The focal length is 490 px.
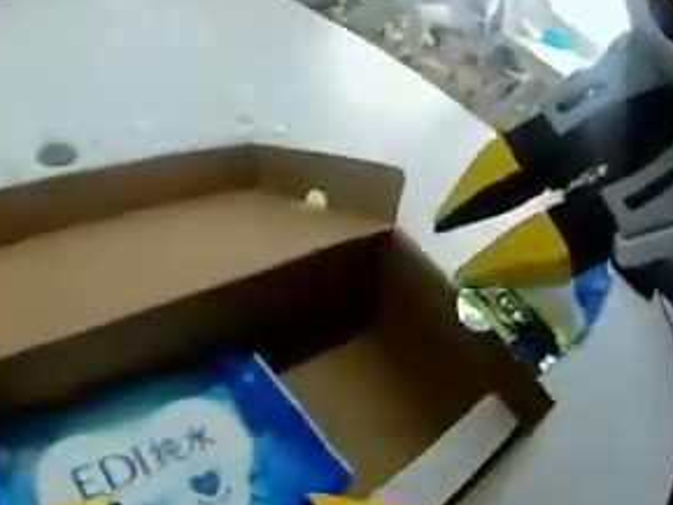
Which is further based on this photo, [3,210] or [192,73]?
[192,73]

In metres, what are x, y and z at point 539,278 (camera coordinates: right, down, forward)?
(0.079, 0.009, 0.179)

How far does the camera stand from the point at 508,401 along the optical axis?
27.8 cm

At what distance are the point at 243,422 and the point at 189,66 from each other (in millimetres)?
506

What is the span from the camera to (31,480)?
170 millimetres

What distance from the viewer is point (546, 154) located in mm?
192

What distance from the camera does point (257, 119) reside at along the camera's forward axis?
0.543m

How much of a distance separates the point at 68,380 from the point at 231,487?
94 mm

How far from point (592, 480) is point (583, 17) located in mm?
4561

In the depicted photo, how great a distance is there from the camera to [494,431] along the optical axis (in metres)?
0.260

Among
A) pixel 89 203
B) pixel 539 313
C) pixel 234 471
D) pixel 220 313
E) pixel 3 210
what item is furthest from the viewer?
pixel 539 313

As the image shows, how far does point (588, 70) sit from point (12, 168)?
0.421m

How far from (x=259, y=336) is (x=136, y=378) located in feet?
0.266

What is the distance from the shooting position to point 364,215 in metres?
0.340

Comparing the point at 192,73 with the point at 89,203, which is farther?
the point at 192,73

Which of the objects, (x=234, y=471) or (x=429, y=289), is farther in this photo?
(x=429, y=289)

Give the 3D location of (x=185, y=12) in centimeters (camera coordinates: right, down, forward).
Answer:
(-24.2, -42.7, 76.1)

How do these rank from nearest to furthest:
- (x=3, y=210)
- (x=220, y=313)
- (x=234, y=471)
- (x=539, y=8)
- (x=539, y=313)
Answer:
(x=234, y=471)
(x=220, y=313)
(x=3, y=210)
(x=539, y=313)
(x=539, y=8)

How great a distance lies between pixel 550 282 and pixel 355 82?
62.8 cm

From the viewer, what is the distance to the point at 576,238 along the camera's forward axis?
0.171 meters

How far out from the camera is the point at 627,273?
2.082 feet

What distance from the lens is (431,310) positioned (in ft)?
1.021

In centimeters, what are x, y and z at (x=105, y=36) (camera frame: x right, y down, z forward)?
(-31.1, -31.9, 59.9)
